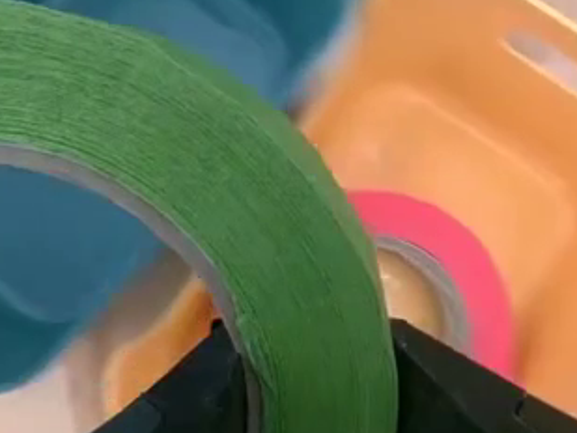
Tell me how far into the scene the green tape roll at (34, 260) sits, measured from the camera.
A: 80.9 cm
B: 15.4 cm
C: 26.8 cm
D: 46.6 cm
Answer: C
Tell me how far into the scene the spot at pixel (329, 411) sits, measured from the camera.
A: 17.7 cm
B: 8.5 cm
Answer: B
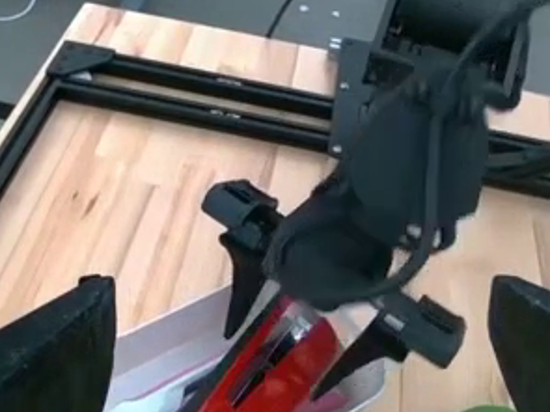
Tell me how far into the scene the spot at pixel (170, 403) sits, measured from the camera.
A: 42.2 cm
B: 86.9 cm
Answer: A
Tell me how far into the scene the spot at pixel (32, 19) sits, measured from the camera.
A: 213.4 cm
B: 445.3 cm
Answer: A
